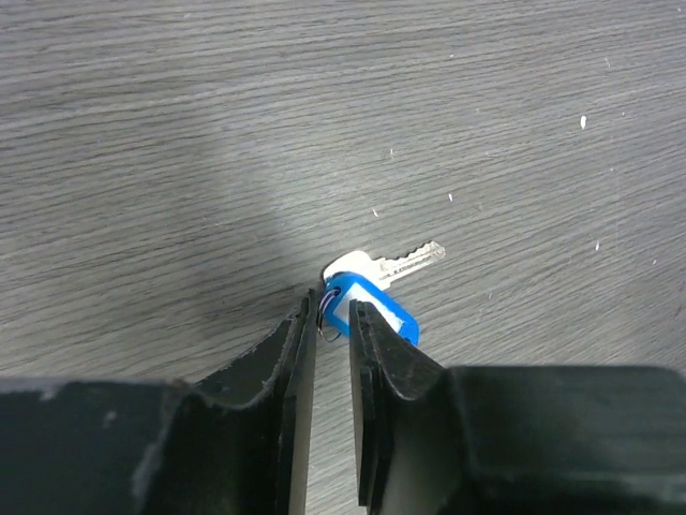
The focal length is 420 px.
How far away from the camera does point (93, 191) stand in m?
0.12

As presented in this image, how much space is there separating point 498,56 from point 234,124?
111mm

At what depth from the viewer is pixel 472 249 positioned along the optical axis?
7.02 inches

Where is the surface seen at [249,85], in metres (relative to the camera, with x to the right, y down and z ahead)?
(-0.030, -0.056, 0.134)

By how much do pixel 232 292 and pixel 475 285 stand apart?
0.10 m

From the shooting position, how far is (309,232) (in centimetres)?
14.9

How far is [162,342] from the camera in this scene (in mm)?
135

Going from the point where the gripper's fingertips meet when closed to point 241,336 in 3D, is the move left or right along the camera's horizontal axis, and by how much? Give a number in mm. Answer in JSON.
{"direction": "left", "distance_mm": 32}

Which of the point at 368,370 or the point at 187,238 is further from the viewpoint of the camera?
the point at 187,238

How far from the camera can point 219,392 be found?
0.234 feet

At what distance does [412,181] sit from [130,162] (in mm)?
97

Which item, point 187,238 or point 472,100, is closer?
point 187,238

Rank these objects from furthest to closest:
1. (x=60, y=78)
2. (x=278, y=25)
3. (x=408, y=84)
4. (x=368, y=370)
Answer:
(x=408, y=84), (x=278, y=25), (x=60, y=78), (x=368, y=370)

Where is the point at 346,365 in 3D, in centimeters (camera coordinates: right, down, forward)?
(0.1, 4.1, 16.3)

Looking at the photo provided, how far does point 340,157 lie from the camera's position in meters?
0.15

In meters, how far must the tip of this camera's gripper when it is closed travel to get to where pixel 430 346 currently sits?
0.05

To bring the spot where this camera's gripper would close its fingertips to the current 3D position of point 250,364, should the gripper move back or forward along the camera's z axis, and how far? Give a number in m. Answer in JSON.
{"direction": "back", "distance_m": 0.062}

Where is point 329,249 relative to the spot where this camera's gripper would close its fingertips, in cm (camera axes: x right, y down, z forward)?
(-0.2, -2.2, 0.4)

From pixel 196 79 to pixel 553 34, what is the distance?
15.0 centimetres

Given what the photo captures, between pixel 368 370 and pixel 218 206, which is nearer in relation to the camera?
pixel 368 370

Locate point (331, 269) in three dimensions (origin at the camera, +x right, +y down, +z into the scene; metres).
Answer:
(-0.004, 0.004, 0.154)

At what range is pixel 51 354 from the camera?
0.404ft

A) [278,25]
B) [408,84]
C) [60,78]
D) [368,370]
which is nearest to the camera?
[368,370]

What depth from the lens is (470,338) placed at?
0.607 feet

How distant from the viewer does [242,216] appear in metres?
0.14

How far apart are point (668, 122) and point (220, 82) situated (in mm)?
226

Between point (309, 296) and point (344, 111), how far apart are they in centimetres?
6.6
